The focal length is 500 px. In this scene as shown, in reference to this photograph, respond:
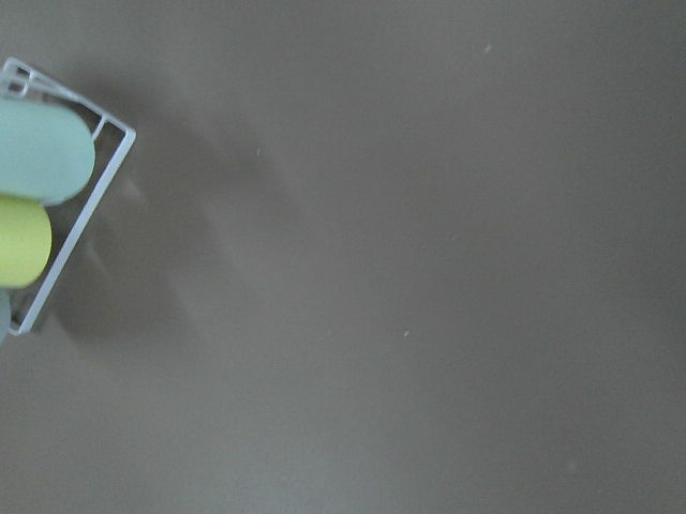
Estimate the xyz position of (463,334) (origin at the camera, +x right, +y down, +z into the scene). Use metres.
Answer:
(0.104, 0.065, 0.433)

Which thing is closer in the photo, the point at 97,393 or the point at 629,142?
the point at 629,142

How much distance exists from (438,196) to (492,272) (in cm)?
7.9

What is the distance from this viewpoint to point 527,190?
415mm

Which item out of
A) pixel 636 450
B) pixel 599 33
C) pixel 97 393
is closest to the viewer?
pixel 599 33

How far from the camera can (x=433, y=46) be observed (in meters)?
0.411

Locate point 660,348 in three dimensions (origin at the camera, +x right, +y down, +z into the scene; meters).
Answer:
(0.267, 0.075, 0.418)

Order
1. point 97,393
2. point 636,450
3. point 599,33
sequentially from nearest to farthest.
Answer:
1. point 599,33
2. point 636,450
3. point 97,393

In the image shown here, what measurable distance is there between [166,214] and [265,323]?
0.132m

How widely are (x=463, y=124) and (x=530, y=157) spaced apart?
0.061 m

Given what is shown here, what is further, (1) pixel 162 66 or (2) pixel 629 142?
(1) pixel 162 66

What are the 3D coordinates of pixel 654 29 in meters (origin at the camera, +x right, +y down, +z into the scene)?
(0.247, -0.184, 0.394)

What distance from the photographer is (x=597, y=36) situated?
39.9cm

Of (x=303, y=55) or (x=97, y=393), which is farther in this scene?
(x=97, y=393)

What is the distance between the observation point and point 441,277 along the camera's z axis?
430 mm

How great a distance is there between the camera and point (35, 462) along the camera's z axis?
0.486m

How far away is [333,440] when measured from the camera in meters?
0.454

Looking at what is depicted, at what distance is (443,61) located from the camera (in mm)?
412

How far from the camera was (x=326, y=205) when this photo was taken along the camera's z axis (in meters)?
0.433

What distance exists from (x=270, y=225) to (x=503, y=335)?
8.80 inches

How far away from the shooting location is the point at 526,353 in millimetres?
429

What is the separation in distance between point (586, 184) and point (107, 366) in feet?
1.496

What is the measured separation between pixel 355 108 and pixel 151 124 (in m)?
0.181
